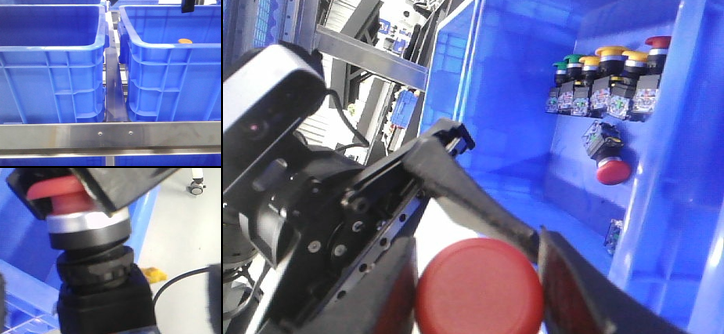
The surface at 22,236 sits 38.7 cm from the camera.
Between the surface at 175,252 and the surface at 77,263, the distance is 142.6 cm.
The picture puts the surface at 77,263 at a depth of 12.6 cm.
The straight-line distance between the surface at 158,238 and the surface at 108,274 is 140.5 cm.
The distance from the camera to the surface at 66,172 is 13.3 cm.
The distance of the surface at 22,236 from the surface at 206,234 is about 137.4 cm.
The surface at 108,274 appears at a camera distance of 12.6 cm.
